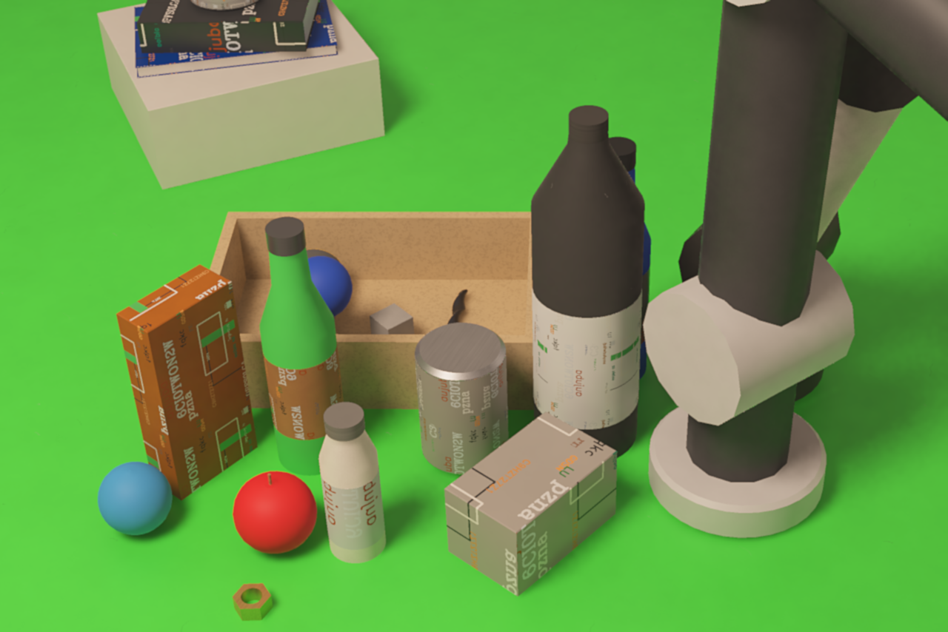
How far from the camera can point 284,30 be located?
1686 mm

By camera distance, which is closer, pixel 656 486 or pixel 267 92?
pixel 656 486

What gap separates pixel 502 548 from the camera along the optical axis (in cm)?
119.6

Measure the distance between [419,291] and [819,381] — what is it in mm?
388

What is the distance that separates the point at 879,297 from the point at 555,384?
1.273 feet

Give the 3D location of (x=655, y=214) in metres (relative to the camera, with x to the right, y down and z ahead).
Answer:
(0.186, -0.103, 1.625)

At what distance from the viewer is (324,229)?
4.968 feet

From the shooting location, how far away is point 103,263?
1.591 m

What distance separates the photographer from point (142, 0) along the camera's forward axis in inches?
81.31

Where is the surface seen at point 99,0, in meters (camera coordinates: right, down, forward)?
(-0.488, -0.412, 2.070)

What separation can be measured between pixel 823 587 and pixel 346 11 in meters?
1.092

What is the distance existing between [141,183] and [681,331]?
74.9 centimetres

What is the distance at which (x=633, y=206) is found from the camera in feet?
3.942

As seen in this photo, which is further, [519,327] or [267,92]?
[267,92]

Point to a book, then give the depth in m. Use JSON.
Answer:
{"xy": [226, 27], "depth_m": 1.687}

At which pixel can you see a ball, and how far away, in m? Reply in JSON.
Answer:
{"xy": [135, 498], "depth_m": 1.246}

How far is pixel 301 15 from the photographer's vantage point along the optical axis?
1.690 metres

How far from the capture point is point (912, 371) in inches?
55.57

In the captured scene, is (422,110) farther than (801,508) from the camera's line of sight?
Yes
